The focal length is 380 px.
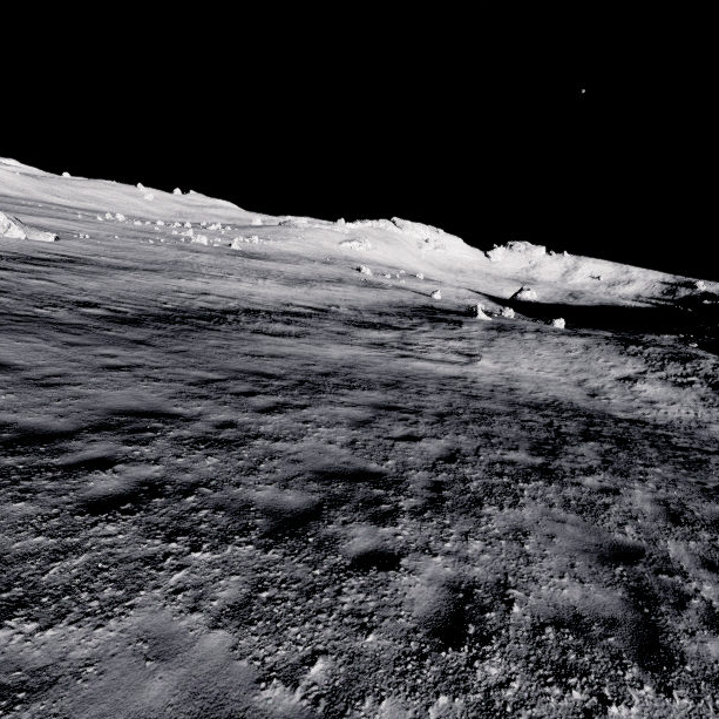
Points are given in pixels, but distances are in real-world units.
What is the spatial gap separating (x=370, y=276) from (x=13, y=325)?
60.3m

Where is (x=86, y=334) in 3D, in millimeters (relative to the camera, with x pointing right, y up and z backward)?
(-8444, 768, -11595)

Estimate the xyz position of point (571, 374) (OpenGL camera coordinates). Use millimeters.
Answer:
(11335, -802, -20045)

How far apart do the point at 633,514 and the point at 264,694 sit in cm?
703

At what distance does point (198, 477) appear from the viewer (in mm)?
5435

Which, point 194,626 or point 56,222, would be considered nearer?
point 194,626

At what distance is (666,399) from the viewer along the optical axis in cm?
1795

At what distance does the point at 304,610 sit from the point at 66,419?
5359 millimetres

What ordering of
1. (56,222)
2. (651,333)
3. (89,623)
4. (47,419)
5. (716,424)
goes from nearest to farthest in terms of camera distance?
(89,623) → (47,419) → (716,424) → (651,333) → (56,222)

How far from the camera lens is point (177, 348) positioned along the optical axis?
475 inches

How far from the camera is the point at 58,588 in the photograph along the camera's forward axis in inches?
133

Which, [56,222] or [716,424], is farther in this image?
[56,222]

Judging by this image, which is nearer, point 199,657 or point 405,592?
point 199,657

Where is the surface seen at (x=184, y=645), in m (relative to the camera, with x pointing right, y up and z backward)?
(-1.43, -2.33, -3.10)

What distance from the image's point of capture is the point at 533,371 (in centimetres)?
1990

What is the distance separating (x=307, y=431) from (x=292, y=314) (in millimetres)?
16459

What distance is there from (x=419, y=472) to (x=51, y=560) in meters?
5.25

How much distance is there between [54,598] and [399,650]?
10.0 ft

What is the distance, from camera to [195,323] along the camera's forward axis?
16426 mm

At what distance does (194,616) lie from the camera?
3364mm

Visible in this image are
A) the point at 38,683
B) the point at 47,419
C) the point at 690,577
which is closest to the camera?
the point at 38,683

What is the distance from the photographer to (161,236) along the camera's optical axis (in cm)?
6331

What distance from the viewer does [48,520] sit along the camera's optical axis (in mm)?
4117
